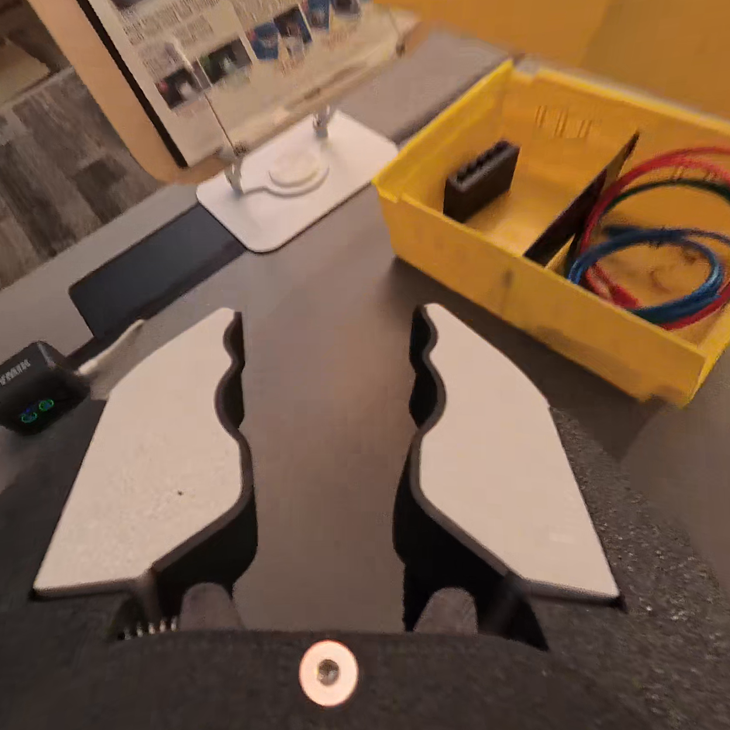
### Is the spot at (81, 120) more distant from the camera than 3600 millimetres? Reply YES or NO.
NO.

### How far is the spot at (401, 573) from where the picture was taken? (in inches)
Roughly 14.2 inches from the viewpoint.

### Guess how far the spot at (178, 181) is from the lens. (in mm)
Somewhere near 393 millimetres.

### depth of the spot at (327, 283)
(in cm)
49.4 centimetres.

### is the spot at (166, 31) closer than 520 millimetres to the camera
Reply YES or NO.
YES.

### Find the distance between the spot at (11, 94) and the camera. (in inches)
It's roughly 84.5 inches from the lens.

